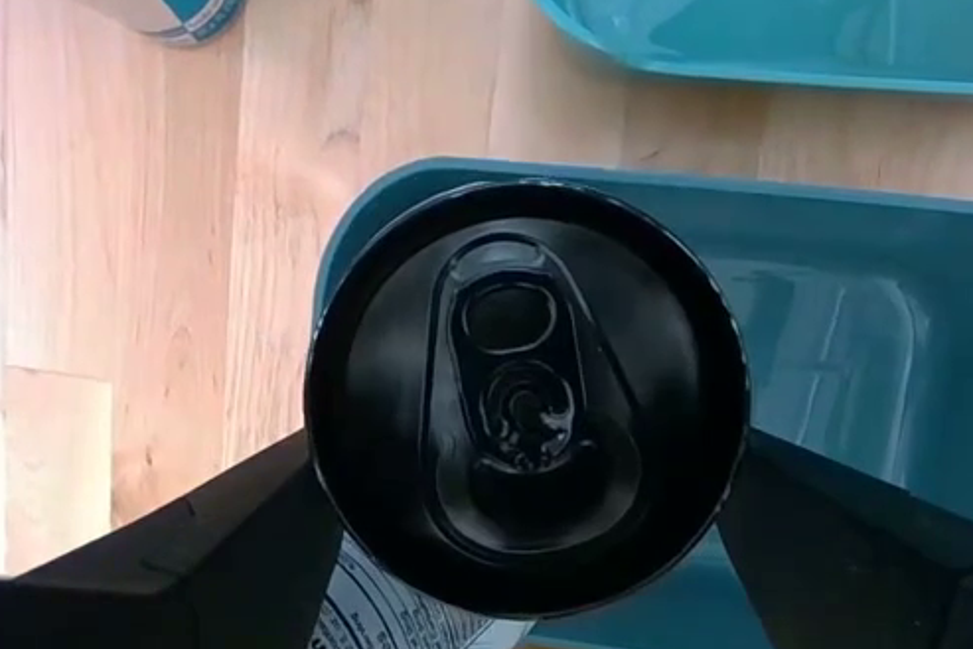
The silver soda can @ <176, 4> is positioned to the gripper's left.
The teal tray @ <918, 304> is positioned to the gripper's right.
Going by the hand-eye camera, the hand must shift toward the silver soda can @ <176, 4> up.
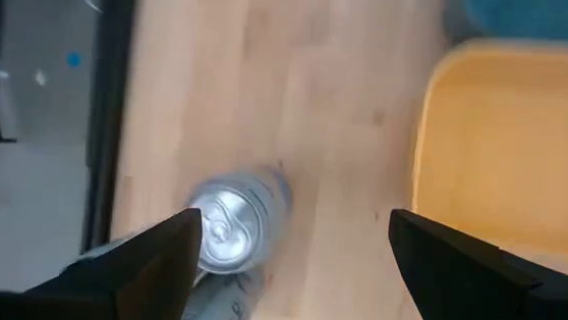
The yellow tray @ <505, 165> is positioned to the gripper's right.
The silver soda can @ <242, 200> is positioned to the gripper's left.
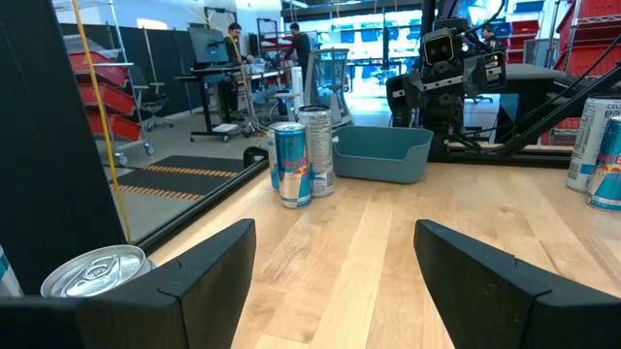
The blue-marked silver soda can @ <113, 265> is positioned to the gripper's left.
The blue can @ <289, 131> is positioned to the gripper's left.
